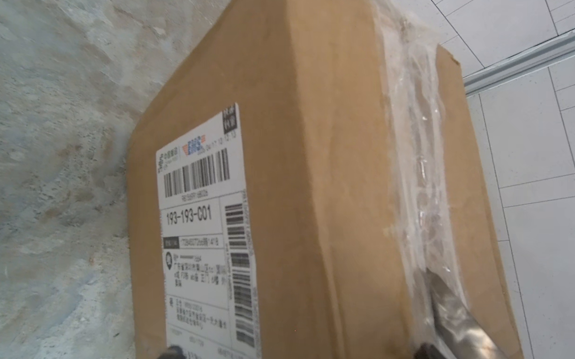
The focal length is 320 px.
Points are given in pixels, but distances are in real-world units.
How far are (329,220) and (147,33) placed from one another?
8.42 inches

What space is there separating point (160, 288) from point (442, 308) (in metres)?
0.123

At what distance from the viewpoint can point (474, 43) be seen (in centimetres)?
57.9

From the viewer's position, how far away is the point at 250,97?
9.9 centimetres

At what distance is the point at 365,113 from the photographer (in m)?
0.098

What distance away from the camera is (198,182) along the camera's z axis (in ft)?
0.407

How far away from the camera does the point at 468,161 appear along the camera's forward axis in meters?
0.147

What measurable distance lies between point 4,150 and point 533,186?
2.439ft

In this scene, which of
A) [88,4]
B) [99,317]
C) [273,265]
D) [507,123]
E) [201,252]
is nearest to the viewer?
[273,265]

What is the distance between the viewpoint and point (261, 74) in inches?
3.76

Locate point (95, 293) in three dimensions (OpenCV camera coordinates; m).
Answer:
(-0.105, 0.058, 0.176)

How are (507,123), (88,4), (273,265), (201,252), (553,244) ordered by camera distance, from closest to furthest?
(273,265)
(201,252)
(88,4)
(553,244)
(507,123)

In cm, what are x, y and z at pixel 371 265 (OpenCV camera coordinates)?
(2.3, 2.2, 8.6)

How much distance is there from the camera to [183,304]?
133 millimetres

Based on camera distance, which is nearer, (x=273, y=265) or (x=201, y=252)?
(x=273, y=265)

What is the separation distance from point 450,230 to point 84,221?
0.186m

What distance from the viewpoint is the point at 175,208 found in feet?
0.459

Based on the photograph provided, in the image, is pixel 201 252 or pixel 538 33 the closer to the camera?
pixel 201 252

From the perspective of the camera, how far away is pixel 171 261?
143 millimetres

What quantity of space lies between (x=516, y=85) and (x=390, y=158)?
70.2 cm

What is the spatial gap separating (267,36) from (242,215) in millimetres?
52

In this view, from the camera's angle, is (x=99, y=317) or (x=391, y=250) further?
(x=99, y=317)

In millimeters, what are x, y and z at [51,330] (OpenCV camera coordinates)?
(-117, 70, 160)
